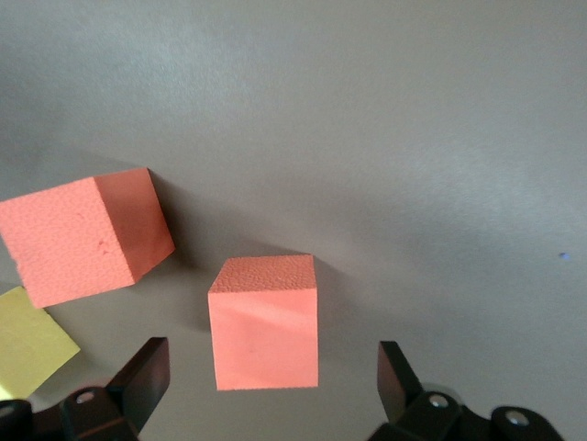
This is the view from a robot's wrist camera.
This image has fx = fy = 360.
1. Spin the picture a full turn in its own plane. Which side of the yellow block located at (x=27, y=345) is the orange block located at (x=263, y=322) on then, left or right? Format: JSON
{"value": "right"}
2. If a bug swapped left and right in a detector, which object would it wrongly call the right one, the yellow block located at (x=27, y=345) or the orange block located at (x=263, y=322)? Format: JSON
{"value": "the yellow block"}
